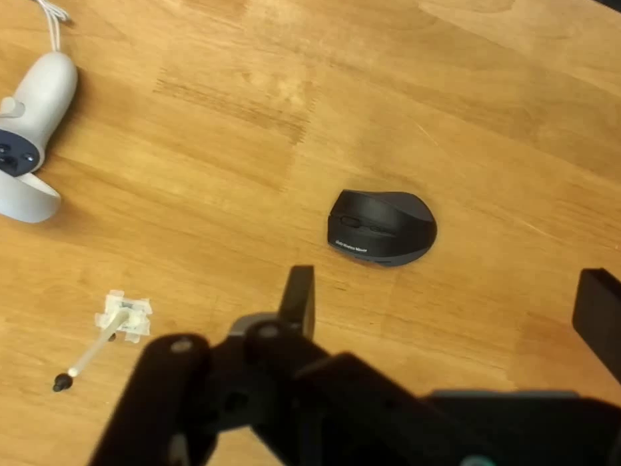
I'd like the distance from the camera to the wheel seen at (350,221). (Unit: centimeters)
43.6
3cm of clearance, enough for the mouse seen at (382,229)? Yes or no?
No
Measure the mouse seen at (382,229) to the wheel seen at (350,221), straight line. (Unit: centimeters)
2.9
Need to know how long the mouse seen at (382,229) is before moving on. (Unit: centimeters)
10.5
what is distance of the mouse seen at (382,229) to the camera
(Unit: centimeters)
43.4
